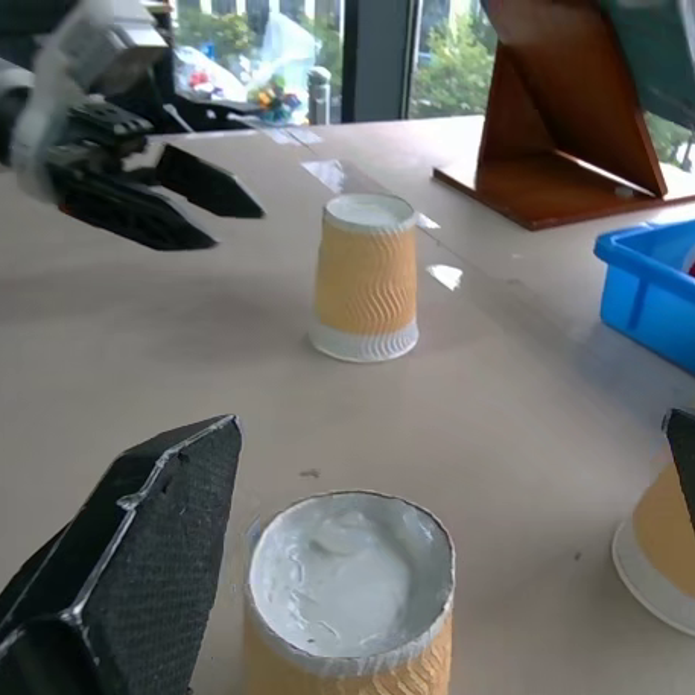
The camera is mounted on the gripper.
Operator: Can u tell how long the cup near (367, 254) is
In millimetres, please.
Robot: Roughly 100mm
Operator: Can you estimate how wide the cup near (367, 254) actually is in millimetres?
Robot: Roughly 58mm
